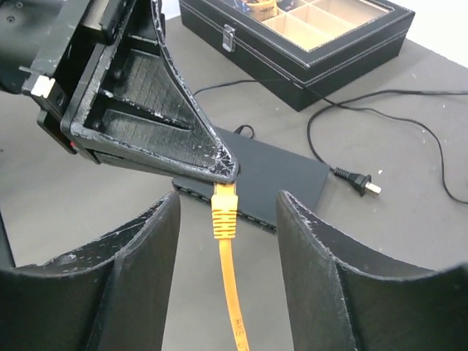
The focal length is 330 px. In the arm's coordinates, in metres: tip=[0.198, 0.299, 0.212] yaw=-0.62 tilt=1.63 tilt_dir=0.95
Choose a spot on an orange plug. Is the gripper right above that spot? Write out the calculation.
Orange plug: pixel (224, 203)
Where the gripper would land: (229, 227)
Offset right in the image ~ -0.003 m
Offset up in the image ~ 0.010 m
Image right, in the arm's axes = (cos(yaw), sin(yaw)) = (cos(-0.62), sin(-0.62)) = (0.814, -0.581)
Image up, in the arm's axes = (-sin(yaw), cos(yaw)) = (0.581, 0.814)
Move = offset right * image right + offset up * image up = -0.003 * (0.814, -0.581) + 0.010 * (0.581, 0.814) = (0.003, 0.010) m
New position = tip + move = (0.198, 0.299) + (0.003, 0.010) = (0.201, 0.309) m
Distance to move = sqrt(0.003**2 + 0.010**2) = 0.010 m
Lined up (within 0.02 m)? 0.010 < 0.02, so yes
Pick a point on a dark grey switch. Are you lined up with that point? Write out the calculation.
Dark grey switch: pixel (282, 172)
Where the gripper would land: (229, 227)
Offset right in the image ~ 0.057 m
Offset up in the image ~ 0.156 m
Image right, in the arm's axes = (cos(yaw), sin(yaw)) = (cos(-0.62), sin(-0.62)) = (0.814, -0.581)
Image up, in the arm's axes = (-sin(yaw), cos(yaw)) = (0.581, 0.814)
Move = offset right * image right + offset up * image up = 0.057 * (0.814, -0.581) + 0.156 * (0.581, 0.814) = (0.137, 0.094) m
New position = tip + move = (0.198, 0.299) + (0.137, 0.094) = (0.335, 0.393) m
Distance to move = sqrt(0.137**2 + 0.094**2) = 0.166 m
Lined up (within 0.02 m)? 0.166 >= 0.02, so no
